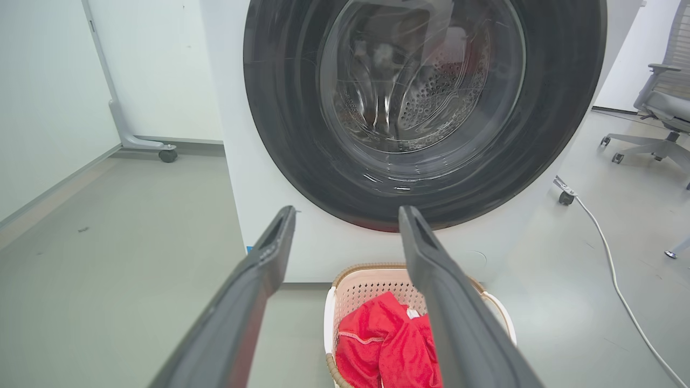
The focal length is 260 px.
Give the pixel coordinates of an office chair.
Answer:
(662,107)

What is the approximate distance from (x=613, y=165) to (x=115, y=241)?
2622 millimetres

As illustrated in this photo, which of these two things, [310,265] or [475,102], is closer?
[475,102]

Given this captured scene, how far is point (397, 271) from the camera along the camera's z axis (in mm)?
535

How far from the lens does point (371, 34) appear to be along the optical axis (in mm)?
356

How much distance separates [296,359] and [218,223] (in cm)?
49.7

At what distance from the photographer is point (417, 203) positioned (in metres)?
0.468

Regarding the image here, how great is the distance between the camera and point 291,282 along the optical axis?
0.640 meters

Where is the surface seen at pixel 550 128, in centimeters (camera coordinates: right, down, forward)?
(32.0, -12.2, 40.1)

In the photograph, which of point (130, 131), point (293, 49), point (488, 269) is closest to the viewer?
point (293, 49)

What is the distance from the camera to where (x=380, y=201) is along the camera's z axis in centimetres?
46.3

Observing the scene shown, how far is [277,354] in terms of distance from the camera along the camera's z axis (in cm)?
51.2

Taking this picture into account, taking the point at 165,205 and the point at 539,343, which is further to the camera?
the point at 165,205

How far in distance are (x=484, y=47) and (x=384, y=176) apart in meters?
0.239

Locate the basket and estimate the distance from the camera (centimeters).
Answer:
[372, 281], 53.9 centimeters

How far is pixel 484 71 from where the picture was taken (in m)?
0.392

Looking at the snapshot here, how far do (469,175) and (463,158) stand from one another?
0.032 metres

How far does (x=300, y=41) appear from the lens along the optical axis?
327 millimetres

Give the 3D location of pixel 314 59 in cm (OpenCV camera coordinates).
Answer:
(-4.2, -19.7, 34.9)
